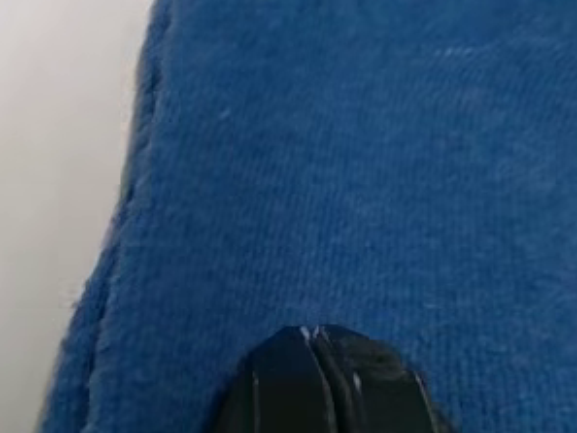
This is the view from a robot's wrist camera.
> camera to point (63, 191) distance pls
Answer in inches. A rough figure will do. Number only.
4
> depth of point (263, 92)
Answer in inches. A rough figure will do. Number only.
5
> Check which of point (107, 420) and point (375, 169) is farther from the camera.
point (375, 169)
> How far does the camera sit from point (144, 88) (inches)? A rough figure will do. Number only.
5
> What is the Euclidean distance between point (375, 169) and point (407, 74) (inches)? A rough figure will do. Number only.
1
